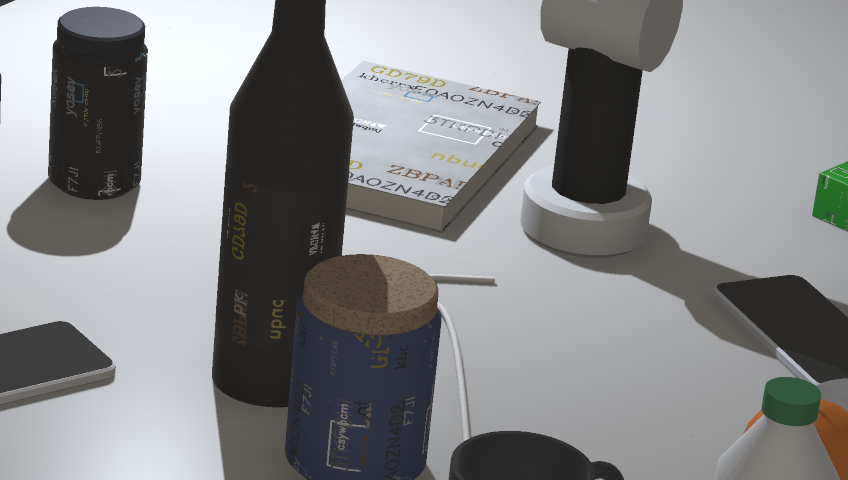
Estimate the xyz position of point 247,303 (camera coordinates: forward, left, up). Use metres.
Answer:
(1.729, 0.109, -0.039)

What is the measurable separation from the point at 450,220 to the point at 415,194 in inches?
1.36

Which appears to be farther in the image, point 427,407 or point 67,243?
point 67,243

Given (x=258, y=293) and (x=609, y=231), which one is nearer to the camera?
(x=258, y=293)

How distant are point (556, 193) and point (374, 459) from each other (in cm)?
40.1

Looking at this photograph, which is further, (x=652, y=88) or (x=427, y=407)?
(x=652, y=88)

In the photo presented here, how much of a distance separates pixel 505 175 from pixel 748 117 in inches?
9.90

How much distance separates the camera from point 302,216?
5.578 feet

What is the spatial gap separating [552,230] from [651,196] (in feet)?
0.448

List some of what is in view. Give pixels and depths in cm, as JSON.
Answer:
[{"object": "phone", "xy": [791, 324], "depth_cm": 190.8}, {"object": "book", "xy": [427, 143], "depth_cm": 209.1}]

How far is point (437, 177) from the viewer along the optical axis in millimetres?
2038

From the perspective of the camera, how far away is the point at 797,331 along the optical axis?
1.899 meters

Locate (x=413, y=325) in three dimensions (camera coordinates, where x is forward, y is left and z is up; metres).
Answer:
(1.629, 0.006, -0.050)

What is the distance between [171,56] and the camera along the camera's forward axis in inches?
88.66

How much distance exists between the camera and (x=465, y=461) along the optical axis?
156.4 centimetres

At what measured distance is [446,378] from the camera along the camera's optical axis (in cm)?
181.1

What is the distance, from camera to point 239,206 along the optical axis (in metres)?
1.708

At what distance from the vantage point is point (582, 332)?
1.887 meters
